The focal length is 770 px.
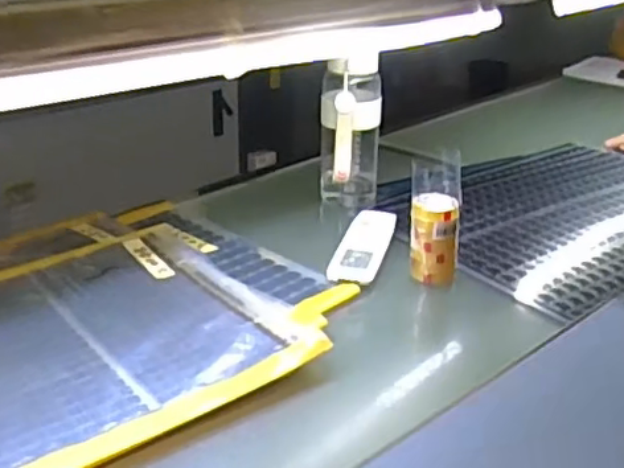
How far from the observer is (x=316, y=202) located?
3.674 feet

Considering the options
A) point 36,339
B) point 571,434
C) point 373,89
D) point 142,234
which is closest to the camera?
point 571,434

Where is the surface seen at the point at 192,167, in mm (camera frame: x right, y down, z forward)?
(-409, -229, 2659)

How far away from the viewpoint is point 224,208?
3.574ft

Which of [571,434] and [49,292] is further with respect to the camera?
[49,292]

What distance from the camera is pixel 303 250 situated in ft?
3.616

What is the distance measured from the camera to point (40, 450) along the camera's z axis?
0.591m

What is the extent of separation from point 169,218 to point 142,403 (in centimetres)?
43.2

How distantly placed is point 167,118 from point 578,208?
1742 millimetres

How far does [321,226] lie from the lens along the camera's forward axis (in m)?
1.114

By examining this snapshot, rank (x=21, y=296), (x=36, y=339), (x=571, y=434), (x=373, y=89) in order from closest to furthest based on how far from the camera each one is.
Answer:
(x=571, y=434)
(x=36, y=339)
(x=21, y=296)
(x=373, y=89)

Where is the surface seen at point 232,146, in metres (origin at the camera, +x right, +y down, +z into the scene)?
(-0.275, -0.303, 2.667)

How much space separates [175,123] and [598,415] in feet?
7.268

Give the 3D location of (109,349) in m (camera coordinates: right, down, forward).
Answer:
(-0.187, 0.106, 0.718)

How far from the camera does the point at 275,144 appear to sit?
2710 mm

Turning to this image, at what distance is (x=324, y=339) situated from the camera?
72.2 cm

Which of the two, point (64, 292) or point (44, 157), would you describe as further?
point (44, 157)

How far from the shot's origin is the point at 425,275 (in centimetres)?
88.5

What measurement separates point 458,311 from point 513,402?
1.206 ft

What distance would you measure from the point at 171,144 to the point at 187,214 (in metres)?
1.608

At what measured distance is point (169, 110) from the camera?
2.560 meters

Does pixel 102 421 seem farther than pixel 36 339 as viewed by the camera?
No

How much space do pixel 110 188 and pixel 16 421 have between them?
2.000 m
